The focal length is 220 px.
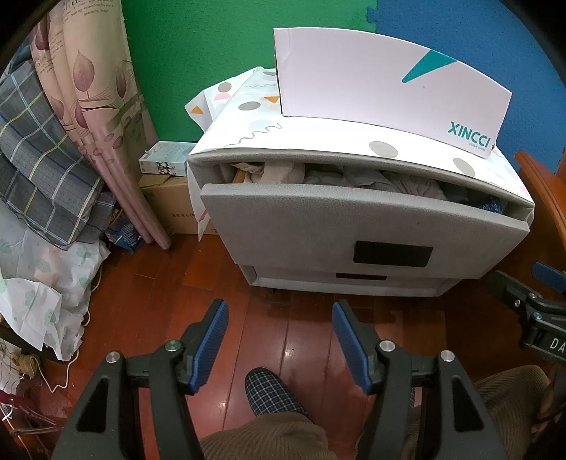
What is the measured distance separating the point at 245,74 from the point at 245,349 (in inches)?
27.76

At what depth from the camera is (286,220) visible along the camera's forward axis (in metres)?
0.229

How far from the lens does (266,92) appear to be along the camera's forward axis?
29.9cm

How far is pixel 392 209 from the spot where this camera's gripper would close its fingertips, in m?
0.141

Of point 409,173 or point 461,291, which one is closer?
point 409,173

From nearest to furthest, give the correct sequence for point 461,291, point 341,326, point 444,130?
point 341,326
point 444,130
point 461,291

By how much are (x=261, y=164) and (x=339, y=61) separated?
15.8 centimetres

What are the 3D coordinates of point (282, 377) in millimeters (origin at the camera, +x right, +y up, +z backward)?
(7, -346, -477)

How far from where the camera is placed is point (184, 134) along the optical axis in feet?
2.066

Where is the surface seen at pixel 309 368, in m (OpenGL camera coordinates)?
(0.075, -0.321, -0.484)

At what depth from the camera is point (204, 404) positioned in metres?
0.442

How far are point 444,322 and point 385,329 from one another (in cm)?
21.3

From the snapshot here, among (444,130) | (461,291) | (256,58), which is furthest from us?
(461,291)

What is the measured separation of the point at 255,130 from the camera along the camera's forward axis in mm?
225

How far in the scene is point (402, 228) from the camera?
0.206 metres

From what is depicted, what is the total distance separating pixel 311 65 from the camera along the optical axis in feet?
0.556

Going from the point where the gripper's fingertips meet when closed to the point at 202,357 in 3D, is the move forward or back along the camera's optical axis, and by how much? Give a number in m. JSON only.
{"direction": "back", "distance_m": 0.061}

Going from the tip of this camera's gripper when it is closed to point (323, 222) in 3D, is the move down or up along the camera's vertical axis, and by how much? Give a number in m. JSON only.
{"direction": "up", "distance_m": 0.056}

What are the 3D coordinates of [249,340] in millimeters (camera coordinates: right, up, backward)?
(-80, -264, -537)

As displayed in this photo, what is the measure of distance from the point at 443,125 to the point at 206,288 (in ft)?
2.248

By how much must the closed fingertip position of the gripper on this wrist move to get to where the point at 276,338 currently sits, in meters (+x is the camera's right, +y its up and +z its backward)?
(-0.008, -0.220, -0.403)

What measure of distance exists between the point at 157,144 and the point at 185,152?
0.488 ft

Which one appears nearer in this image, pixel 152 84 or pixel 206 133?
pixel 206 133

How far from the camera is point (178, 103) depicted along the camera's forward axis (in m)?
0.527

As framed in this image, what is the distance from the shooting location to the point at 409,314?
51.9cm

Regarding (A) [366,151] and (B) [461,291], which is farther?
(B) [461,291]

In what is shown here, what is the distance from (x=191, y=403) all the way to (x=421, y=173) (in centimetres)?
70.0
